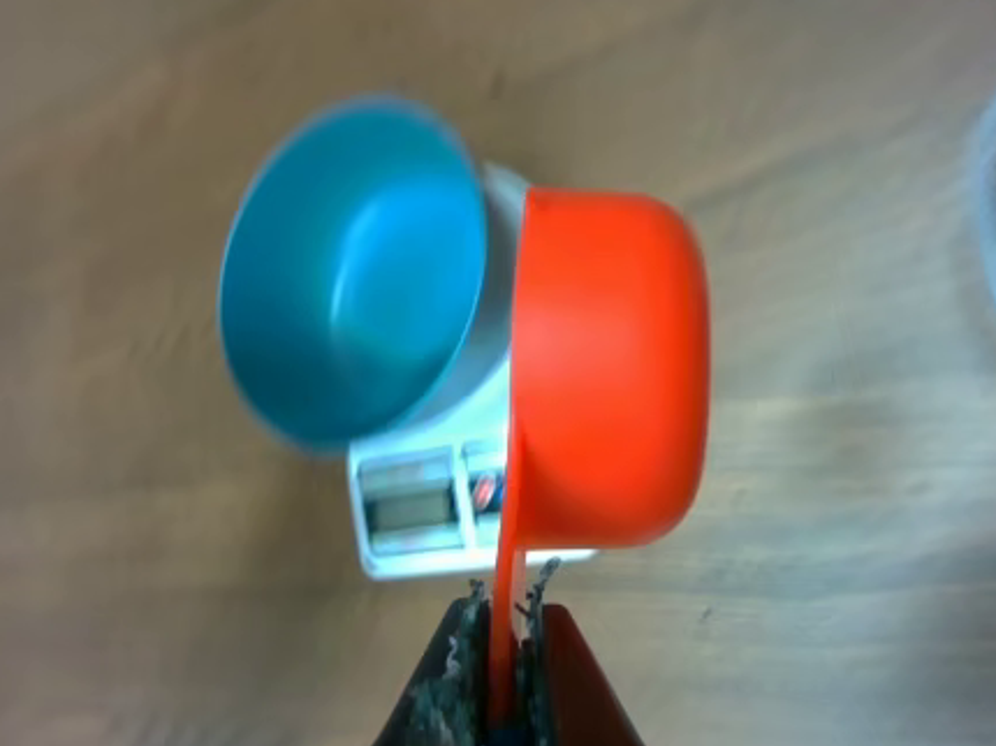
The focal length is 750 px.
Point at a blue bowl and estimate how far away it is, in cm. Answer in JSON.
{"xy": [353, 267], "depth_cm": 43.1}
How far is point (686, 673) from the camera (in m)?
0.353
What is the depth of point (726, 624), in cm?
34.7
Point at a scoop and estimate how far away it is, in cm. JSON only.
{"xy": [610, 353], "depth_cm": 8.9}
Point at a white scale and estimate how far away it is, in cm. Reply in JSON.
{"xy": [425, 471], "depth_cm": 41.5}
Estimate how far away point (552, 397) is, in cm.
8.8
